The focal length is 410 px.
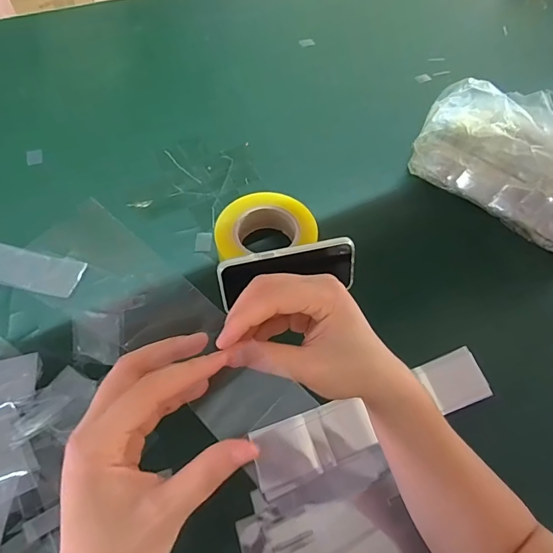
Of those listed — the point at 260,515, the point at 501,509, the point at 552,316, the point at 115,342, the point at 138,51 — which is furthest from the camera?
the point at 138,51

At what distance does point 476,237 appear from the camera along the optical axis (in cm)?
67.8

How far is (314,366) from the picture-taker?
260mm

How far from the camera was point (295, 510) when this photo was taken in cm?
41.3

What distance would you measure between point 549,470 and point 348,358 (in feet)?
2.143

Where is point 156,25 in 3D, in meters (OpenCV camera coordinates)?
(-0.238, -0.507, 0.828)

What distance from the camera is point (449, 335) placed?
791 millimetres

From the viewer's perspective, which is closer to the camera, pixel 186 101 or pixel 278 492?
pixel 278 492

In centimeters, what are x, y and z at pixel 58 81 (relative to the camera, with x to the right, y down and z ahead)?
(-41.4, -37.4, 80.4)

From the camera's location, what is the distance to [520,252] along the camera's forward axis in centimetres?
61.7

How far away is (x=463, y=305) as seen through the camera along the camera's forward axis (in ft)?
2.470

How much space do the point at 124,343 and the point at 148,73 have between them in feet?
2.080

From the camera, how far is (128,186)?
86.7 cm

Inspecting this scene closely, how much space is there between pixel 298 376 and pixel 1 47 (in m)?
0.882

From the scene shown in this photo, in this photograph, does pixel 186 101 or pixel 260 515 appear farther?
pixel 186 101

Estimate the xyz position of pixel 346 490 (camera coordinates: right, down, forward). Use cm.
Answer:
(7.4, 21.8, 42.8)

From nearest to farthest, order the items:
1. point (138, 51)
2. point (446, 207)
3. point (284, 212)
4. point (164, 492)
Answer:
point (164, 492) < point (284, 212) < point (446, 207) < point (138, 51)

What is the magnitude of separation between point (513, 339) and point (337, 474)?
1.441 ft

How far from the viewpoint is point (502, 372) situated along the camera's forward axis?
2.353ft

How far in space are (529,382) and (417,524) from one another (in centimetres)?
46.2

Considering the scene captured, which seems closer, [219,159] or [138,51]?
[219,159]

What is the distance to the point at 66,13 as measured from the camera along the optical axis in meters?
0.792

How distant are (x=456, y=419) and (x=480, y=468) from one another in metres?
0.525
